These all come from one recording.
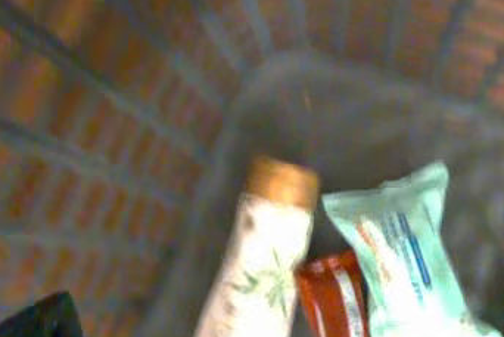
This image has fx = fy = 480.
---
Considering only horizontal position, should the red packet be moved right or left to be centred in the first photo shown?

left

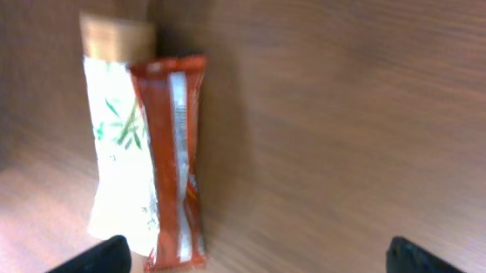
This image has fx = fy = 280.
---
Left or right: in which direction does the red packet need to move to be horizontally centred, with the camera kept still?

right

